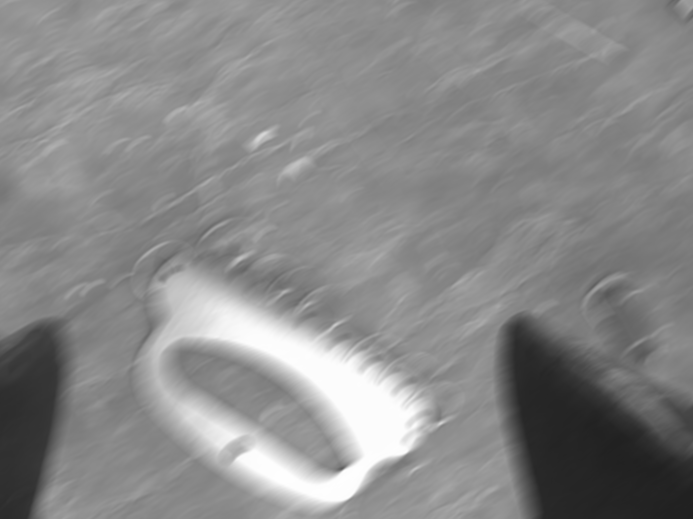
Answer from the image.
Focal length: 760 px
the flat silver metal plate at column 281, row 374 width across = 82 millimeters
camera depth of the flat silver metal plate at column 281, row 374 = 371 millimeters
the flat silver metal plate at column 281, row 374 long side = 127 millimeters
